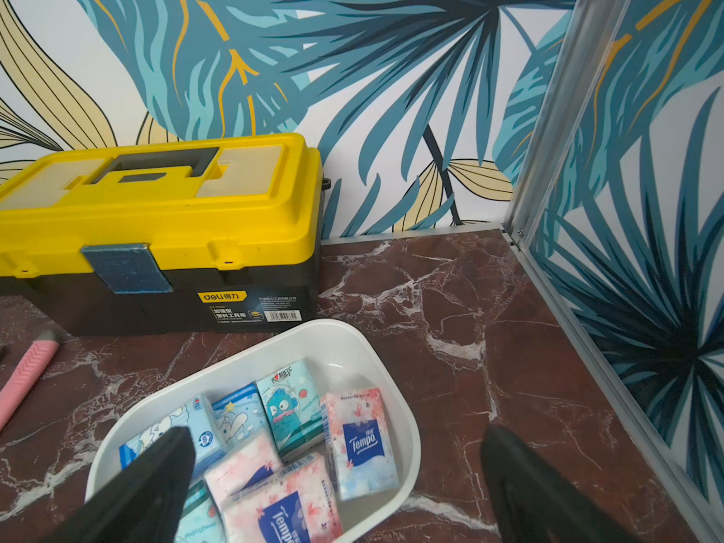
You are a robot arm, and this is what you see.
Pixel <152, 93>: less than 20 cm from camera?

no

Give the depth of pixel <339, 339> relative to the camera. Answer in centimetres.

32.5 cm

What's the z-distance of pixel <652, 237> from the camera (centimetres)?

33.7 cm

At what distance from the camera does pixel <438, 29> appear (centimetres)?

36.2 cm

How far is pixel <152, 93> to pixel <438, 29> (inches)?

14.0 in

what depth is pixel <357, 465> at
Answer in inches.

10.0 in

